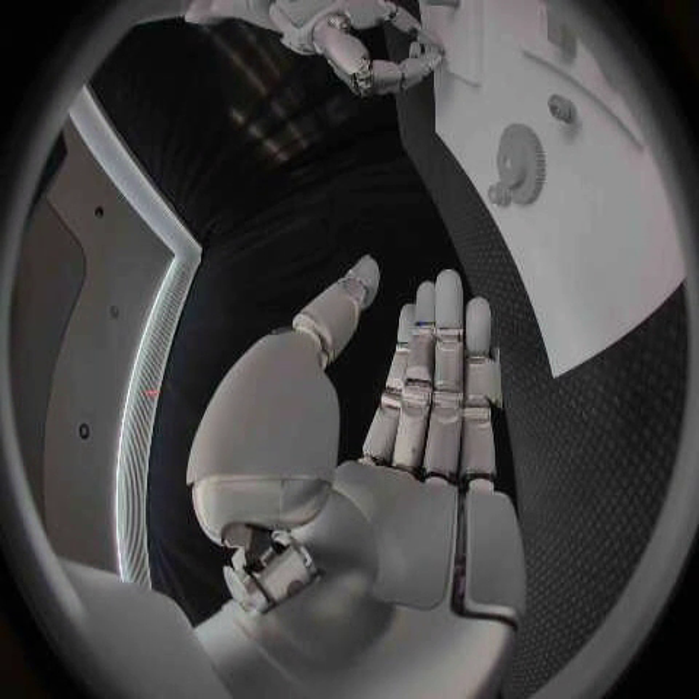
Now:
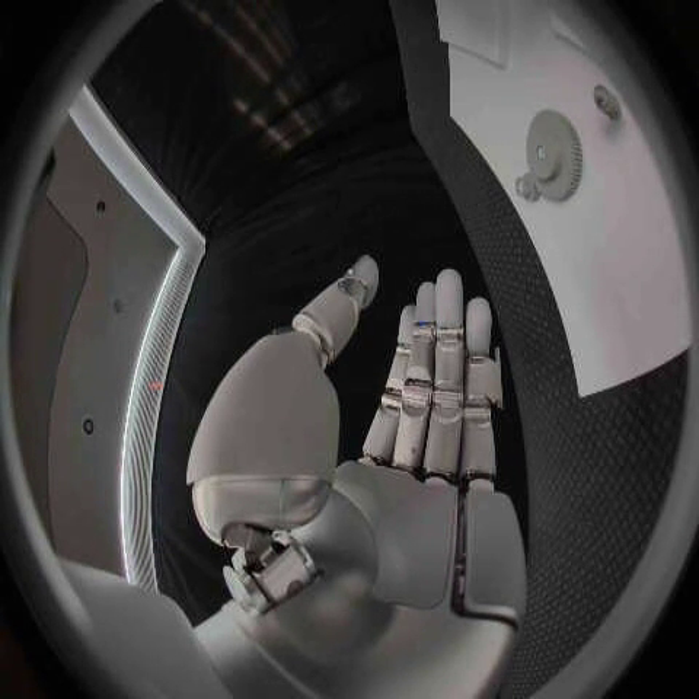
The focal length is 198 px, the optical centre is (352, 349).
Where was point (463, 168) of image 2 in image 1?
[447, 179]
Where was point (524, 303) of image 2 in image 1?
[502, 300]
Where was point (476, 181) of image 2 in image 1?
[458, 191]
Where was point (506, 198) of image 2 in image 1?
[483, 205]
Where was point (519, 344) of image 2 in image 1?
[499, 338]
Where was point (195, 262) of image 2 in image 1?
[191, 271]
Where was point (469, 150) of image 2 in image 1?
[451, 163]
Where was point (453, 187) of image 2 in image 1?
[439, 197]
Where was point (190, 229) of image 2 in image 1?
[186, 237]
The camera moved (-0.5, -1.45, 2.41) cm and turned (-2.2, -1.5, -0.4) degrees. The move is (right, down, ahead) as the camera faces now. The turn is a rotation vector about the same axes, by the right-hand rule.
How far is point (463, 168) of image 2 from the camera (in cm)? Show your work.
Same point in image 1: (447, 179)
Lens distortion: too large to triangulate
Estimated depth ≈ 25.2 cm
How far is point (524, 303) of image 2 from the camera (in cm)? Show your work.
Same point in image 1: (502, 300)
Lens distortion: too large to triangulate
Estimated depth ≈ 18.2 cm
